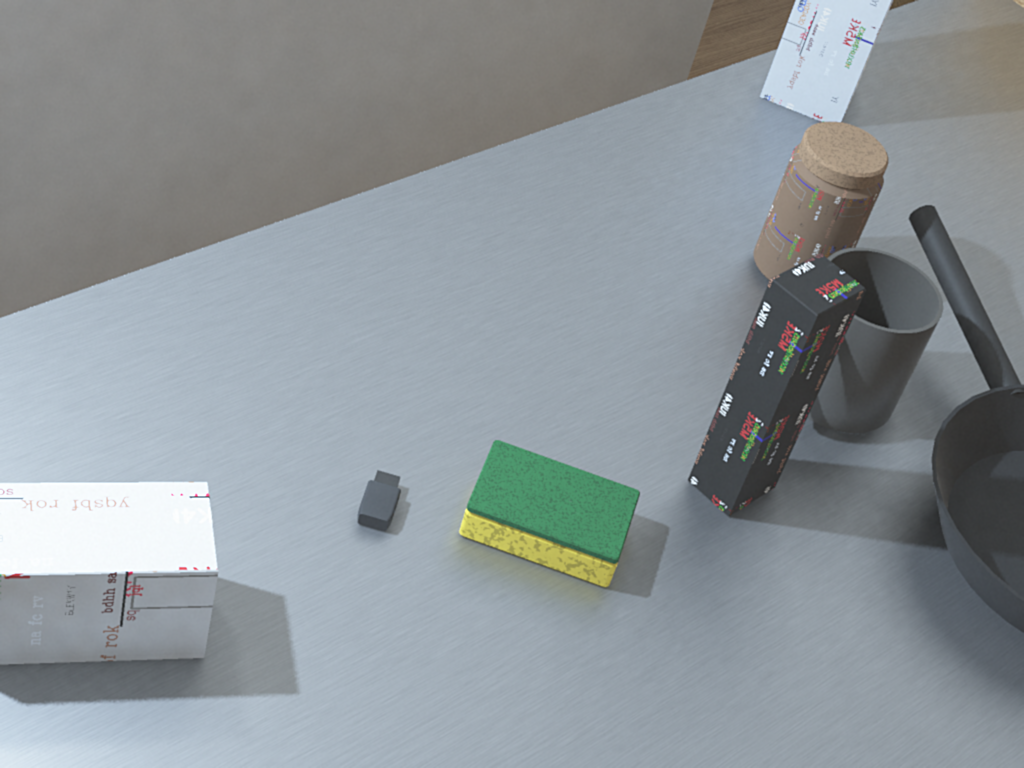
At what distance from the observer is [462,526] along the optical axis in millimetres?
1163

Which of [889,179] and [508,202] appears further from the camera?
[889,179]

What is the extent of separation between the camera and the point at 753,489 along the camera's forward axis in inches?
48.50

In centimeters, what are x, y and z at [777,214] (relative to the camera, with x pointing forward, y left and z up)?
(139.1, -19.9, 12.7)

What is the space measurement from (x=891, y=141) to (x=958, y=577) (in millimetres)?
498

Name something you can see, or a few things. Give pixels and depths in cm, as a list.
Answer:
- mug [875, 350]: 126.4 cm
- jar [822, 197]: 135.2 cm

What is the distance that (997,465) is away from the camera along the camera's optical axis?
1.322 metres

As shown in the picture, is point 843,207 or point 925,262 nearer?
point 843,207

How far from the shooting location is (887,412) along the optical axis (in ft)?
4.333

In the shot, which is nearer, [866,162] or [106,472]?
[106,472]

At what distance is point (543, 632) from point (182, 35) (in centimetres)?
73.8

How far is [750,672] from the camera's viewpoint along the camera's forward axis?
1.141 metres

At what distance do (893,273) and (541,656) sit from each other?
40.8 cm

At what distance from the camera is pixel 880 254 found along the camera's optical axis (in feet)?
4.315

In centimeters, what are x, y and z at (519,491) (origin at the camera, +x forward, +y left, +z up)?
(116.7, -0.5, -6.8)

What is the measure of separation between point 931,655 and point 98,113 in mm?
863

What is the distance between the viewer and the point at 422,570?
3.748 ft

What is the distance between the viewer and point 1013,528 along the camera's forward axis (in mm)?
1279
